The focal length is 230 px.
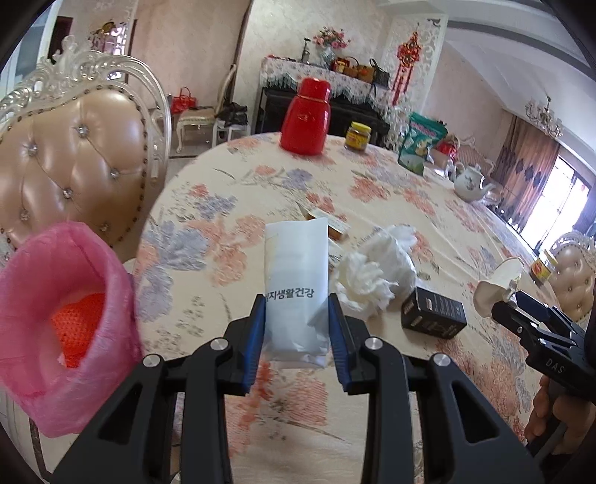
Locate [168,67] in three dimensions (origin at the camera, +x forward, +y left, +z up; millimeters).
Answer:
(2391, 2031, 2828)

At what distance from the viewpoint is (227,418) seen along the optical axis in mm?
142

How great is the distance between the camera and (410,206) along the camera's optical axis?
544mm

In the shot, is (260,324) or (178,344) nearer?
(260,324)

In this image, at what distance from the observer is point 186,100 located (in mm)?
2759

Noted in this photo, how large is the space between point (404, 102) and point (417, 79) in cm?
35.7

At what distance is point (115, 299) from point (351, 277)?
23.9 centimetres

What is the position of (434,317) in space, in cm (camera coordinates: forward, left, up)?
(22.7, -16.3, -8.5)

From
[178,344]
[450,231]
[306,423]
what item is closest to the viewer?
[306,423]

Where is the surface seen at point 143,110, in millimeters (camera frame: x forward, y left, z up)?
(357, 335, 295)

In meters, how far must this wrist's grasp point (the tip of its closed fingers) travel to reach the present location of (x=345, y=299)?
0.124

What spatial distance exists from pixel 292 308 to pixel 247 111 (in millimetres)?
2665

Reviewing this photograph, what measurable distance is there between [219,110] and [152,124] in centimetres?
240.0

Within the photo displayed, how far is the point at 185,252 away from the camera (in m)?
0.270

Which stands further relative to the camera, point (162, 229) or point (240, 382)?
point (162, 229)

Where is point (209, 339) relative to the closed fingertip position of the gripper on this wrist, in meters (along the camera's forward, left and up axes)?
(0.064, 0.083, -0.055)

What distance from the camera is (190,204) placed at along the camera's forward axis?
0.349 metres

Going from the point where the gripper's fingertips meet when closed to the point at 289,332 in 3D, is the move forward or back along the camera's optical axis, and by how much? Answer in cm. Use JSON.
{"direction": "back", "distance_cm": 2.4}

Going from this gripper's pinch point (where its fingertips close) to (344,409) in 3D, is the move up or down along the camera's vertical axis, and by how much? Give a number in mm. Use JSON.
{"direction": "down", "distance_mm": 115}

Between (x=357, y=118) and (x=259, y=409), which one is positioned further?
(x=357, y=118)

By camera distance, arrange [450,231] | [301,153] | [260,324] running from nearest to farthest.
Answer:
[260,324] → [450,231] → [301,153]

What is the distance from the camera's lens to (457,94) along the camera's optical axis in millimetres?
2724

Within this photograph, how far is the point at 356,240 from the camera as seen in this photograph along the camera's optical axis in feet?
1.214

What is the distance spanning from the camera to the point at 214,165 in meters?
0.478

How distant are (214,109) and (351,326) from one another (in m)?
3.214

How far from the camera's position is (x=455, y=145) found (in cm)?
301.6

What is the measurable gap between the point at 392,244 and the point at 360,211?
20.4 centimetres
